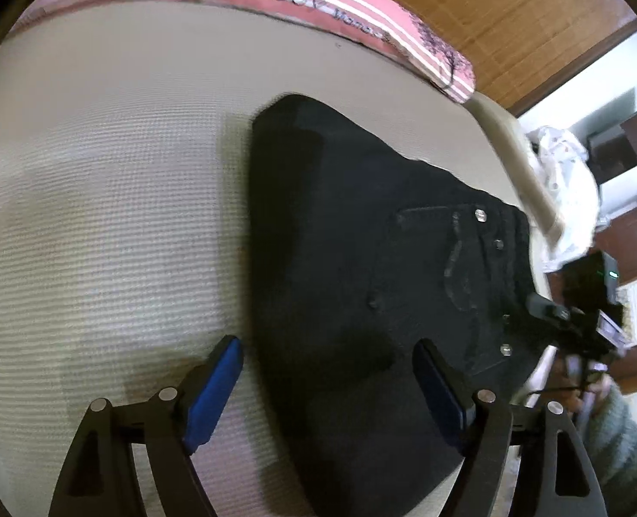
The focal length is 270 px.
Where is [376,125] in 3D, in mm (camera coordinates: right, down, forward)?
(60, -142, 253)

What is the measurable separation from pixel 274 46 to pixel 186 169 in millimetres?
199

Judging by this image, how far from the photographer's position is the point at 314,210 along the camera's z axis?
127mm

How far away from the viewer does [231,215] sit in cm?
14.5

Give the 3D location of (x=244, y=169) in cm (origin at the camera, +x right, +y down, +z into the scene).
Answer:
(-4.8, -5.7, 15.9)

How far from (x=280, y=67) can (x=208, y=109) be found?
10.5 cm

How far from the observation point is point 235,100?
6.80 inches

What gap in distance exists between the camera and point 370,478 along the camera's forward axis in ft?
0.306

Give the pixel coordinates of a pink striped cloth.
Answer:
(369, 16)

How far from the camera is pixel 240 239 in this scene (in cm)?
14.4

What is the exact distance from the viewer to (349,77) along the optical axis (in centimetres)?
26.4

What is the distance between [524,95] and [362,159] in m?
0.854

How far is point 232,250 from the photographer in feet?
0.458

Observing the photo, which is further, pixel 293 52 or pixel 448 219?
pixel 293 52

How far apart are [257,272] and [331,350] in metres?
0.050

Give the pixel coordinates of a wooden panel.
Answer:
[499,20]

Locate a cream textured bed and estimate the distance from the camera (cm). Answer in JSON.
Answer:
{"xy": [110, 192], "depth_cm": 11.2}

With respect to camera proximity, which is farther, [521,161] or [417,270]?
[521,161]

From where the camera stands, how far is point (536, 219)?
62.4cm
